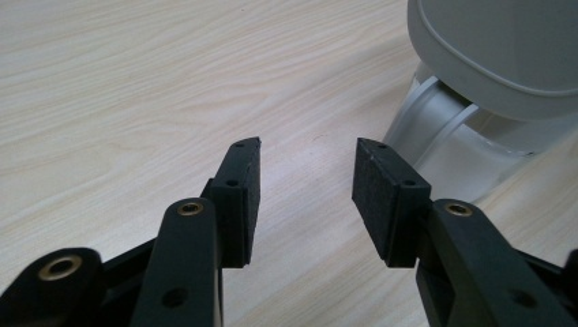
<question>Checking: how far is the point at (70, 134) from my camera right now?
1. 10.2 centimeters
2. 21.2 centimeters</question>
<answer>2. 21.2 centimeters</answer>
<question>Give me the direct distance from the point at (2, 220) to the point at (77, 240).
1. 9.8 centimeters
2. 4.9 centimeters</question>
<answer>2. 4.9 centimeters</answer>
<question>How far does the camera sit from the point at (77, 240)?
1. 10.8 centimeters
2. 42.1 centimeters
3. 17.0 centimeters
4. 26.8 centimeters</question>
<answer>3. 17.0 centimeters</answer>
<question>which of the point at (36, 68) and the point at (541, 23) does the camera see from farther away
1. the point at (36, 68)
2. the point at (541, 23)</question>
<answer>1. the point at (36, 68)</answer>
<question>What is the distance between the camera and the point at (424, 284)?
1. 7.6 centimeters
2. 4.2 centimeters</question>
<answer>1. 7.6 centimeters</answer>
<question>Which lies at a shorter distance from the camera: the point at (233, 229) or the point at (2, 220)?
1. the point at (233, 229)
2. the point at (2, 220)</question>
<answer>1. the point at (233, 229)</answer>
